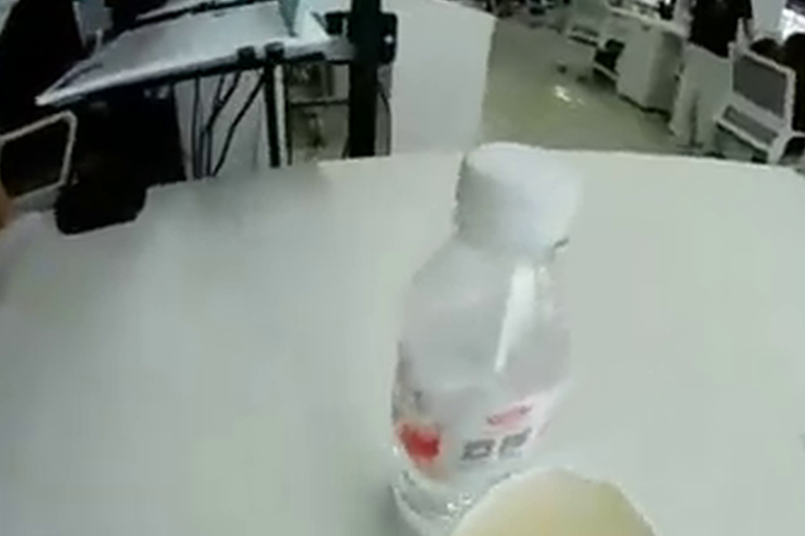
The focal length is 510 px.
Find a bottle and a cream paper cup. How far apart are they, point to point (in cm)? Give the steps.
Bottle: at (482, 380), depth: about 15.1 cm
Cream paper cup: at (557, 525), depth: about 12.7 cm
Gap in the image plane: about 4.2 cm
Depth gap = 15.1 - 12.7 = 2.4 cm
Straight-line distance = sqrt(gap in the image plane^2 + depth gap^2) = sqrt(4.2^2 + 2.4^2) = 4.8 cm
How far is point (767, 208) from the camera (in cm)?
58.7
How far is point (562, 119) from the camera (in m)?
3.027
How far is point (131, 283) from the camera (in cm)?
34.7
